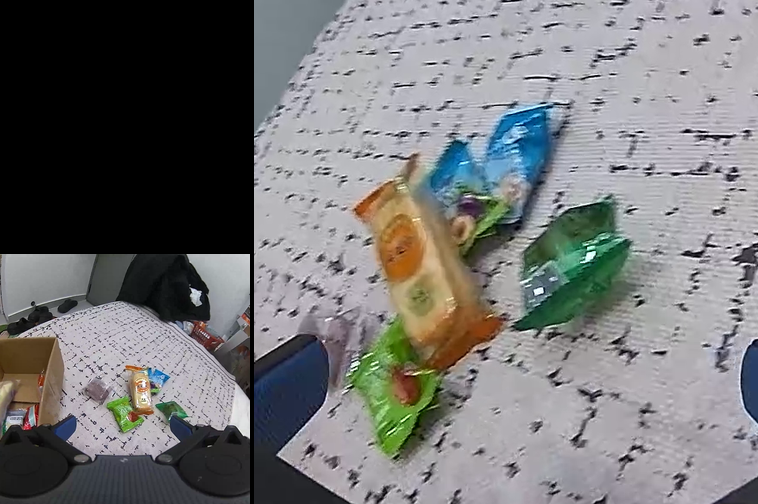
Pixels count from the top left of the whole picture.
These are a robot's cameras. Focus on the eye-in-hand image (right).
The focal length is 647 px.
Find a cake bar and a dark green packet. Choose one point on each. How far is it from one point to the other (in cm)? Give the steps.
Cake bar: at (421, 266), depth: about 28.7 cm
Dark green packet: at (572, 266), depth: about 23.6 cm
Difference across the image: about 6.5 cm
Depth difference = 28.7 - 23.6 = 5.1 cm
Total distance = sqrt(difference across the image^2 + depth difference^2) = sqrt(6.5^2 + 5.1^2) = 8.3 cm
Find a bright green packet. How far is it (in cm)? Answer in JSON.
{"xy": [394, 391], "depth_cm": 27.4}
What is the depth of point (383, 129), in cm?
43.9
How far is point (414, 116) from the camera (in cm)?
42.5
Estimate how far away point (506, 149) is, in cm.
32.0
